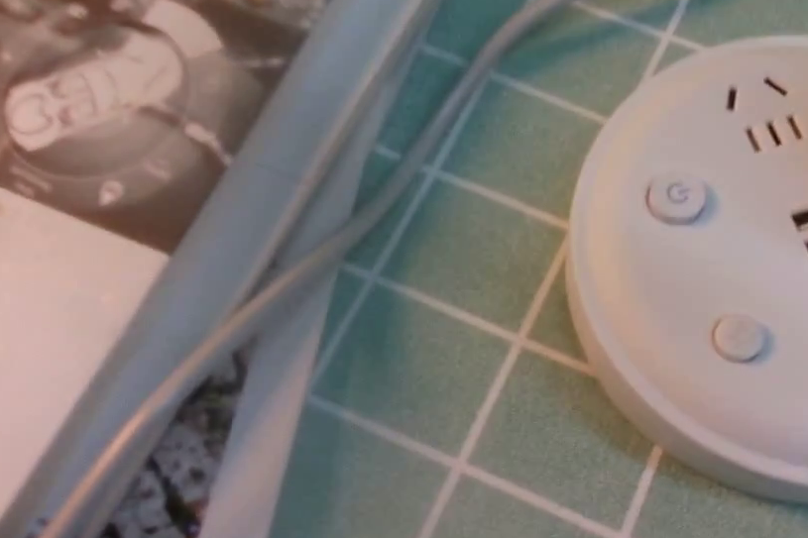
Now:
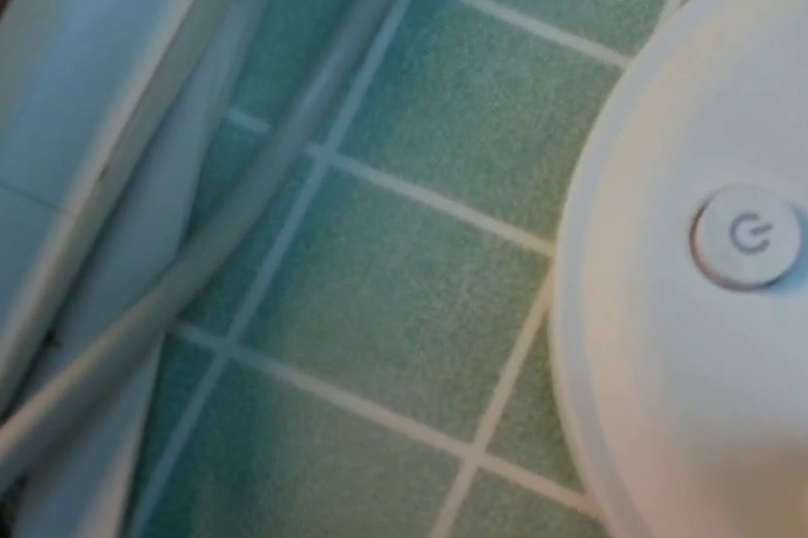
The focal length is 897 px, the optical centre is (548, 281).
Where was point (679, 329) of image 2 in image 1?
[639, 242]
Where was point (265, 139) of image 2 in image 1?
[398, 161]
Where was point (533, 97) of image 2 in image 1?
[557, 142]
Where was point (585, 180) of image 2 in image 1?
[588, 170]
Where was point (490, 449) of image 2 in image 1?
[529, 336]
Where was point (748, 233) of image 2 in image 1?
[676, 193]
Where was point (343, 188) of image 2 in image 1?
[443, 190]
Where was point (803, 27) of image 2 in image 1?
[708, 93]
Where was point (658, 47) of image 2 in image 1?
[629, 103]
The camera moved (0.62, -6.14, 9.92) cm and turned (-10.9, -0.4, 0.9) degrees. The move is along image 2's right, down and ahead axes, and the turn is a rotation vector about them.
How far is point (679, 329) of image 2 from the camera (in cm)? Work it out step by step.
Match in image 1: (639, 242)
Lens distortion: small
Corrected for the turn = (639, 242) rotated by (10.9, 0.4, -0.9) degrees = (646, 66)
Parallax in y = 66 − 329 = -263 px
Pixels from centre = 66 − 281 = -215 px
Depth = (focal length × move down − pixels from centre × move ahead) / parallax = (897 × (-6.14) − (-215) × 9.92) / (-263) = (-5507.58 − (-2132.8)) / (-263) = -3374.78 / (-263) = 12.8 cm
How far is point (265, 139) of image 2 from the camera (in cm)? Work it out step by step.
Match in image 1: (398, 161)
Lens distortion: small
Corrected for the turn = (398, 161) rotated by (10.9, 0.4, -0.9) degrees = (395, -17)
Parallax in y = -17 − 139 = -156 px
Pixels from centre = -17 − 281 = -298 px
Depth = (focal length × move down − pixels from centre × move ahead) / parallax = (897 × (-6.14) − (-298) × 9.92) / (-156) = (-5507.58 − (-2956.16)) / (-156) = -2551.42 / (-156) = 16.4 cm
